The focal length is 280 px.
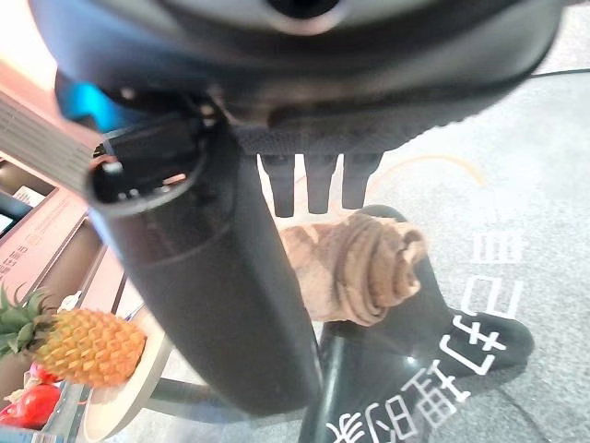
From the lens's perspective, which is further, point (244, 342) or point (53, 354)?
point (53, 354)

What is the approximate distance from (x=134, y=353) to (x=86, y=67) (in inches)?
15.98

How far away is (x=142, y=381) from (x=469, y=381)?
30.1 centimetres

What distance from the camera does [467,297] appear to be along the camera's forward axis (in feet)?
0.522

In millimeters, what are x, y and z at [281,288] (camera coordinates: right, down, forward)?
(-3, 13, 64)

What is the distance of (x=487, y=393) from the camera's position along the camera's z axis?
6.24 inches

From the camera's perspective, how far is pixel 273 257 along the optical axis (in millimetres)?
62

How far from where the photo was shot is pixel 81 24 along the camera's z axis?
0.039 meters

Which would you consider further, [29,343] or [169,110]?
[29,343]

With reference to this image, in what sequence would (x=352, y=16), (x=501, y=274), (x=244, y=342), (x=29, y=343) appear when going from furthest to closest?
(x=29, y=343)
(x=501, y=274)
(x=244, y=342)
(x=352, y=16)

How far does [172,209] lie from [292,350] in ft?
0.145

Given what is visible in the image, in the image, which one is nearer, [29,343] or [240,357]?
[240,357]

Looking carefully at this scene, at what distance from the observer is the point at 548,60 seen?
0.595 meters

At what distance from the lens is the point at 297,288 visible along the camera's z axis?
0.073 meters

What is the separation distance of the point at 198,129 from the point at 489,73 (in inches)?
1.99

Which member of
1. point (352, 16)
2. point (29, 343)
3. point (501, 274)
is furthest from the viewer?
point (29, 343)

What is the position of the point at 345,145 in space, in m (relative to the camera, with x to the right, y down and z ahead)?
(0.012, -0.020, 0.064)

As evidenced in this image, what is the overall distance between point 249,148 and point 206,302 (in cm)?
3.6

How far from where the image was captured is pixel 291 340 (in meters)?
0.067

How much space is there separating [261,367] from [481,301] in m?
0.142

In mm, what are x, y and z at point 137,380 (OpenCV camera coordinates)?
(-171, 164, 304)

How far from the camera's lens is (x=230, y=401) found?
0.231 ft

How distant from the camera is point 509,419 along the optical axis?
0.158 meters
